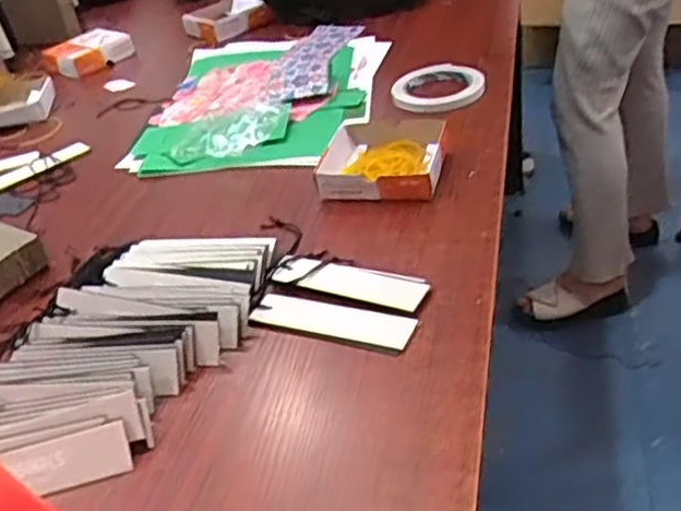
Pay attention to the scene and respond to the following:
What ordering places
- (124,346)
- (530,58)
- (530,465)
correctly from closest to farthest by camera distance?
1. (124,346)
2. (530,465)
3. (530,58)

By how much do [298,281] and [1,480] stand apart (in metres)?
0.31

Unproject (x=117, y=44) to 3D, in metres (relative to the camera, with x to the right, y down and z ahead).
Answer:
(-0.359, -0.340, 1.193)

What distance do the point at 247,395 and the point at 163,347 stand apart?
0.07 m

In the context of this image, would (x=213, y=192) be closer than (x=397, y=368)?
No

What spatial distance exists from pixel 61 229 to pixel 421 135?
405 mm

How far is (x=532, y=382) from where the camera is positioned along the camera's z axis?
4.817ft

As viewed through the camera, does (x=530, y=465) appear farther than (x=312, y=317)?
Yes

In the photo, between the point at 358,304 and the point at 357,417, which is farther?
the point at 358,304

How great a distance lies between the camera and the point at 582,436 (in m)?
1.36

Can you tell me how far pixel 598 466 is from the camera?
1313 mm

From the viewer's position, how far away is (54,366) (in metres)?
0.52

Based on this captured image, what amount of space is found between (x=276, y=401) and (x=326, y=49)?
0.69 metres

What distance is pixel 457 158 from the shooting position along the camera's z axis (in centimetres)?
74.9

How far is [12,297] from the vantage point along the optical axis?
0.66 m

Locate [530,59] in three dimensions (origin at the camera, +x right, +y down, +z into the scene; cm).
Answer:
(67.1, -69.0, 262.3)

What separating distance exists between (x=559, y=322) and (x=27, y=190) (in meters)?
1.15

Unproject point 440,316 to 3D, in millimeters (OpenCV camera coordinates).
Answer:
(73, 44, 543)

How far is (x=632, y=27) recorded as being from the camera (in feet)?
4.34

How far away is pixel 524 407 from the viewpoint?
1416mm

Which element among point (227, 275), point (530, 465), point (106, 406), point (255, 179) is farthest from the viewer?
point (530, 465)

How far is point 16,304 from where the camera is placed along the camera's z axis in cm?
64.7

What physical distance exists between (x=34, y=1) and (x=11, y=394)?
974 mm
